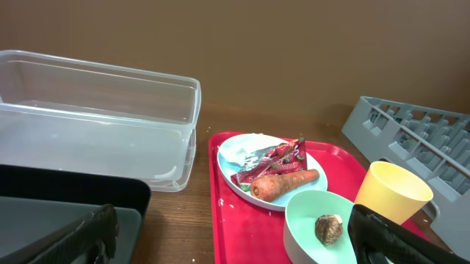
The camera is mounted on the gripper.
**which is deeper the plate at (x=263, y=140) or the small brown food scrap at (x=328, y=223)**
The plate.

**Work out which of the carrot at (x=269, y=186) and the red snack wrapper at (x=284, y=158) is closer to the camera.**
The carrot.

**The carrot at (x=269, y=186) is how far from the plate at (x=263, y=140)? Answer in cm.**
14.3 centimeters.

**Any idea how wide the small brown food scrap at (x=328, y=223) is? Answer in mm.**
32 millimeters.

